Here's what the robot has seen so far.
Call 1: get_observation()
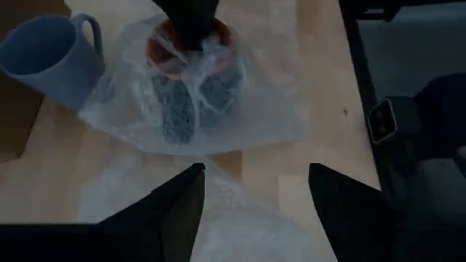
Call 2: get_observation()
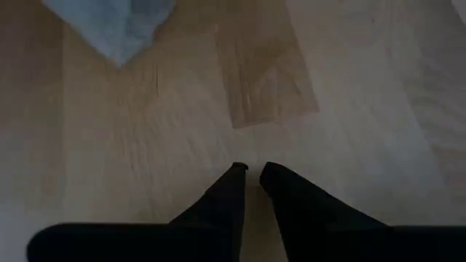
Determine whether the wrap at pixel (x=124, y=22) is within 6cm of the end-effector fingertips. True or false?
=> False.
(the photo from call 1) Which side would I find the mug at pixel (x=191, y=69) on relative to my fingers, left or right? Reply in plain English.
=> For the mug at pixel (x=191, y=69), it's left.
